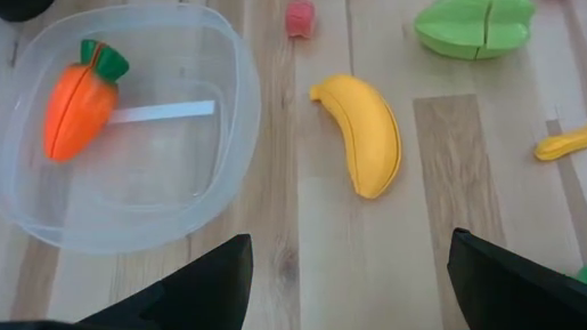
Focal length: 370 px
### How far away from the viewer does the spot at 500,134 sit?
25.3 centimetres

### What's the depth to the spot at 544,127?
25.0 centimetres

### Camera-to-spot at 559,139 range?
23.7 centimetres

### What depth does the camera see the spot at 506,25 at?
24.5 centimetres

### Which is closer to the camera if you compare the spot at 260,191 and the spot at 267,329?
the spot at 267,329

